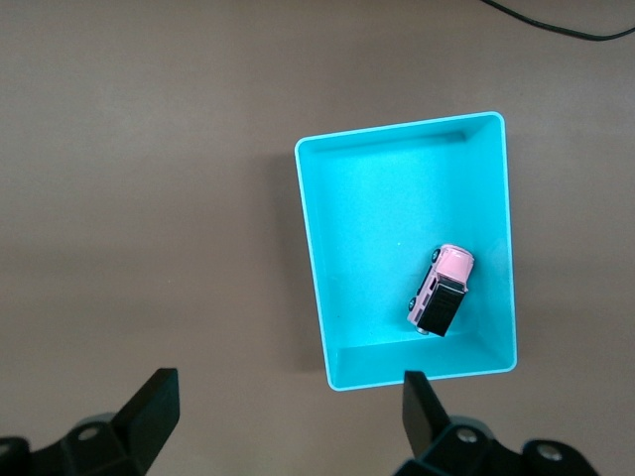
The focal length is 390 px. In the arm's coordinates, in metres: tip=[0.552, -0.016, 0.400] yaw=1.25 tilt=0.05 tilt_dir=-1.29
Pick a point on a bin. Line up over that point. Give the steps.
Bin: at (316, 260)
Going straight down, the gripper lands at: (319, 244)
Gap right in the image ~ -0.003 m
Gap up in the image ~ -0.012 m
Image right, in the arm's axes = (cos(yaw), sin(yaw)) = (cos(1.25), sin(1.25)) = (0.315, 0.949)
Image up, in the arm's axes = (-sin(yaw), cos(yaw)) = (-0.949, 0.315)
Move = gap right * image right + gap up * image up = -0.003 * (0.315, 0.949) + (-0.012) * (-0.949, 0.315) = (0.010, -0.007) m
Goal = tip + move = (0.552, -0.016) + (0.010, -0.007) = (0.562, -0.023) m
Length of the move = sqrt(0.010**2 + (-0.007)**2) = 0.012 m
Already lined up (within 0.02 m)? 0.012 < 0.02, so yes
